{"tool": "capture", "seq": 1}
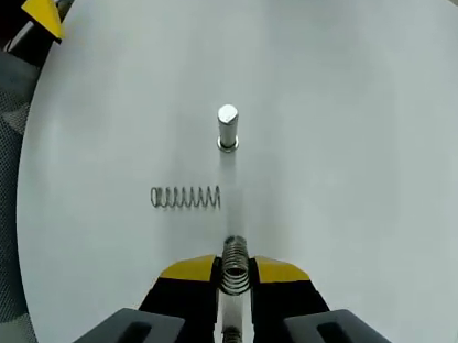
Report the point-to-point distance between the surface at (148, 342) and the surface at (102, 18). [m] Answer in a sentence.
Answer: The surface at (102, 18) lies at a distance from the surface at (148, 342) of about 0.314 m.
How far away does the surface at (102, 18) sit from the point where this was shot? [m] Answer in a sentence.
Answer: In this image, the depth of the surface at (102, 18) is roughly 0.210 m.
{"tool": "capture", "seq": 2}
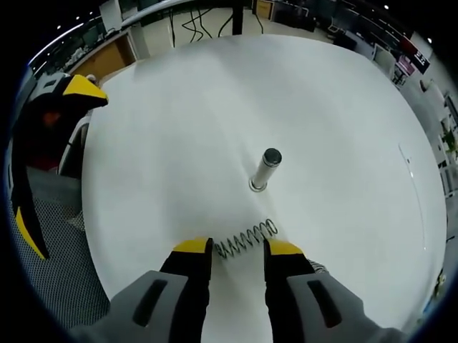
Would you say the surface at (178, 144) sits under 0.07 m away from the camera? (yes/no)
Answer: No.
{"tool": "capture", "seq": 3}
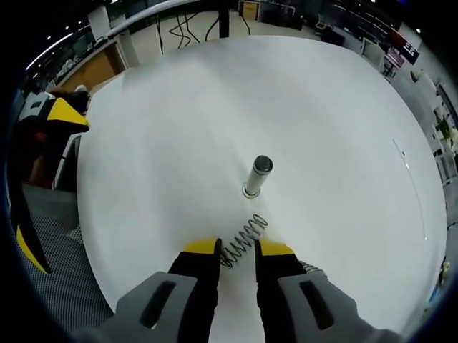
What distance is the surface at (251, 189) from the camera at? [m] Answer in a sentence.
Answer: The distance between the lens and the surface at (251, 189) is 0.123 m.
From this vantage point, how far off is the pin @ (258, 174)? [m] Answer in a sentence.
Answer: The distance between the lens and the pin @ (258, 174) is 0.090 m.
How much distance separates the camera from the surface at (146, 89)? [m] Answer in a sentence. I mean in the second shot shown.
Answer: Relative to the camera, the surface at (146, 89) sits at a depth of 0.194 m.
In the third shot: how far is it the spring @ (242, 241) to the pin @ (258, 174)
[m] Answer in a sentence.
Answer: The 3D distance between the spring @ (242, 241) and the pin @ (258, 174) comes to 0.069 m.
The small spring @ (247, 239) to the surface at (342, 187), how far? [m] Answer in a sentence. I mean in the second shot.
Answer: Taking depth into account, the small spring @ (247, 239) and the surface at (342, 187) are 0.123 m apart.
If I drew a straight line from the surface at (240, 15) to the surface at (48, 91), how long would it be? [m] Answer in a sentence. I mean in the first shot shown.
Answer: The estimated distance from the surface at (48, 91) to the surface at (240, 15) is 0.232 m.
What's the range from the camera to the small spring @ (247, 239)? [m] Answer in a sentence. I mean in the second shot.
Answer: The range from the camera to the small spring @ (247, 239) is 0.126 m.
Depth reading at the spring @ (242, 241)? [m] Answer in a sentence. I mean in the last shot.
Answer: The z-distance from the camera to the spring @ (242, 241) is 0.124 m.
